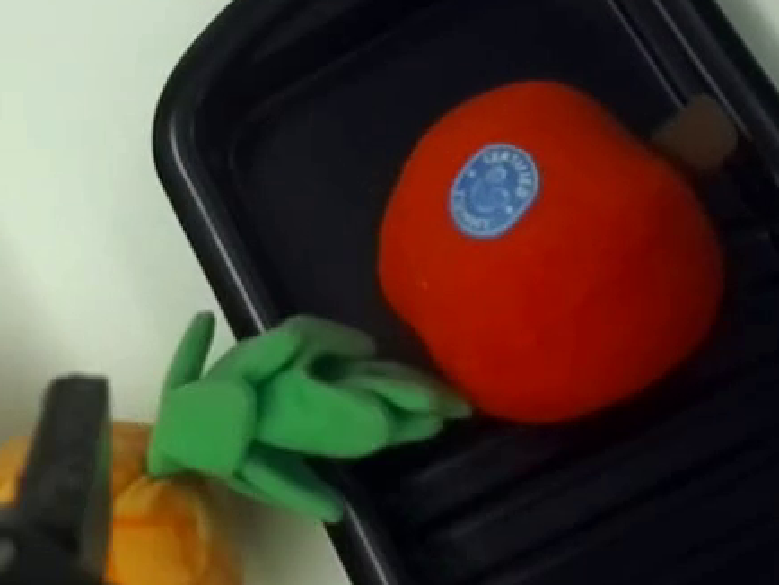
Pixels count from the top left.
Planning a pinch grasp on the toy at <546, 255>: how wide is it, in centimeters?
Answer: 7.9 centimeters
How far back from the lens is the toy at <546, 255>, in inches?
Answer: 11.6 inches
